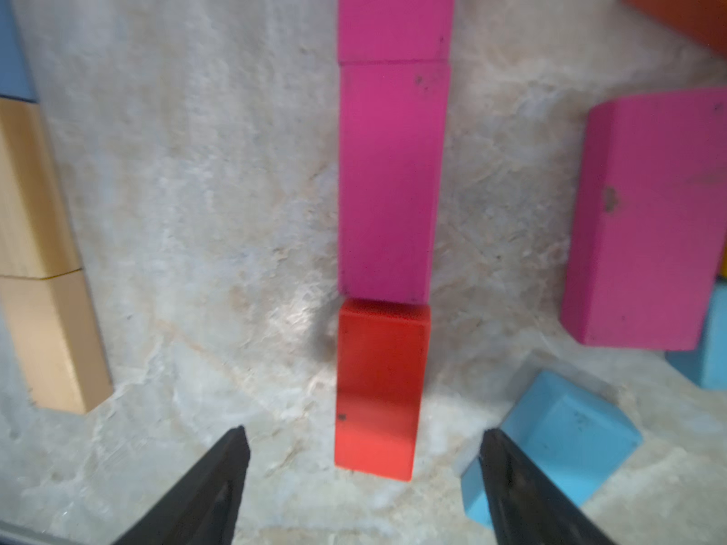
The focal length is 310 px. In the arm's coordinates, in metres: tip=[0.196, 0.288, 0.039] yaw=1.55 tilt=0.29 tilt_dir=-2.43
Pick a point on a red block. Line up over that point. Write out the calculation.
Red block: pixel (380, 382)
Going straight down, the gripper lands at: (378, 419)
Offset right in the picture ≈ 0.001 m
Offset up in the picture ≈ 0.014 m
Picture right, in the arm's axes = (cos(yaw), sin(yaw)) = (cos(1.55), sin(1.55)) = (0.021, 1.000)
Picture up, in the arm's axes = (-sin(yaw), cos(yaw)) = (-1.000, 0.021)
Move = offset right × picture right + offset up × picture up = 0.001 × (0.021, 1.000) + 0.014 × (-1.000, 0.021) = (-0.014, 0.001) m
New position = tip + move = (0.196, 0.288) + (-0.014, 0.001) = (0.182, 0.289) m
Distance to move = √((-0.014)² + 0.001²) = 0.014 m
Lined up already (within 0.02 m)? 0.014 < 0.02, so yes
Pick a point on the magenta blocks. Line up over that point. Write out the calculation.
Magenta blocks: pixel (390, 180)
Going straight down, the gripper lands at: (378, 419)
Offset right in the picture ≈ 0.003 m
Offset up in the picture ≈ 0.075 m
Picture right, in the arm's axes = (cos(yaw), sin(yaw)) = (cos(1.55), sin(1.55)) = (0.021, 1.000)
Picture up, in the arm's axes = (-sin(yaw), cos(yaw)) = (-1.000, 0.021)
Move = offset right × picture right + offset up × picture up = 0.003 × (0.021, 1.000) + 0.075 × (-1.000, 0.021) = (-0.075, 0.005) m
New position = tip + move = (0.196, 0.288) + (-0.075, 0.005) = (0.121, 0.293) m
Distance to move = √((-0.075)² + 0.005²) = 0.075 m
Lined up already (within 0.02 m)? 0.075 ≥ 0.02, so no
